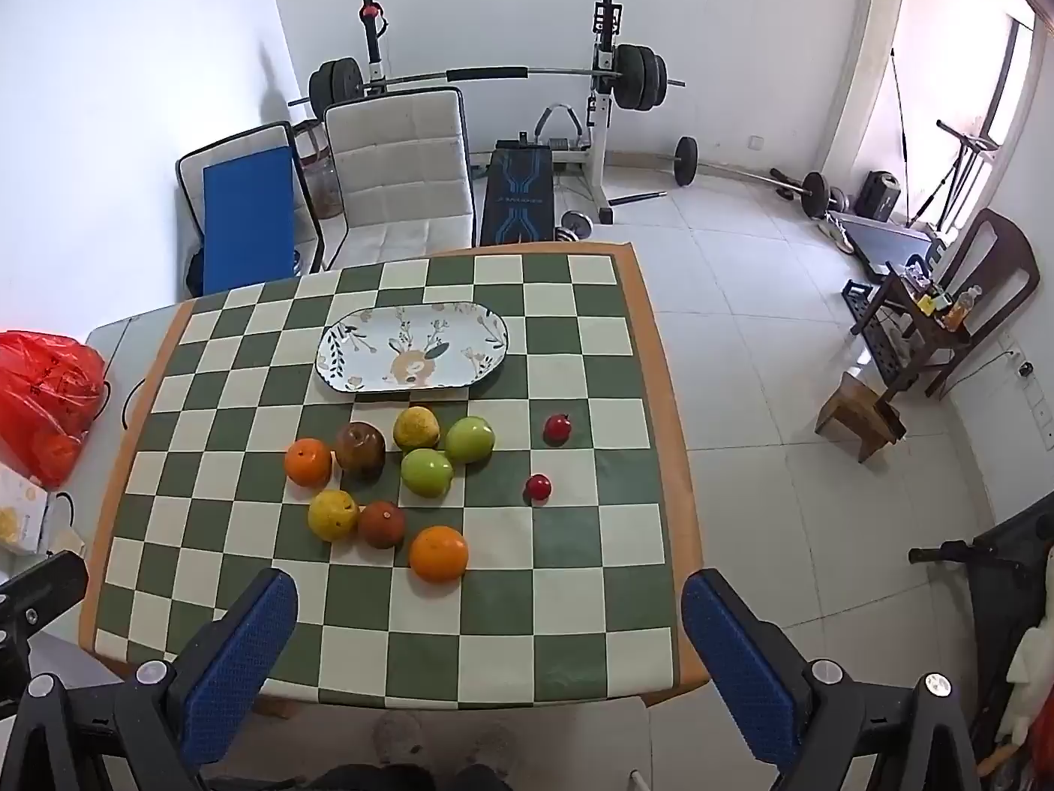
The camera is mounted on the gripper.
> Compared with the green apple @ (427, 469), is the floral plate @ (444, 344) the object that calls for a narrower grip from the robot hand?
no
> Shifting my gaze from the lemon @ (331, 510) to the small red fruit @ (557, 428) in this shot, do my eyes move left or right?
right
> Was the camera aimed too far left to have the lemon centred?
no
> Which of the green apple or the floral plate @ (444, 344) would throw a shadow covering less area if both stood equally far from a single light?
the green apple
